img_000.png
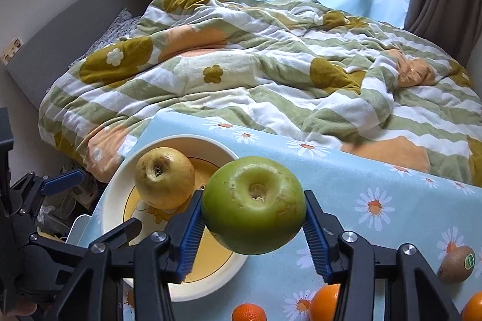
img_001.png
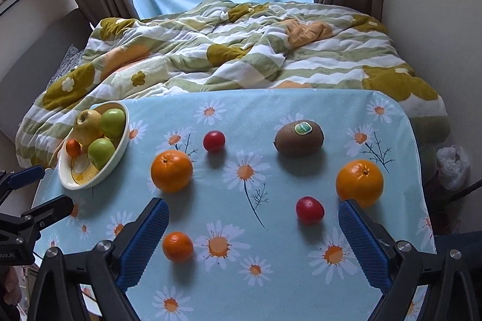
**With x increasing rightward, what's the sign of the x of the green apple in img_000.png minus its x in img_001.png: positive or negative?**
positive

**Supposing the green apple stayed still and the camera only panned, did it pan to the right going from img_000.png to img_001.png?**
yes

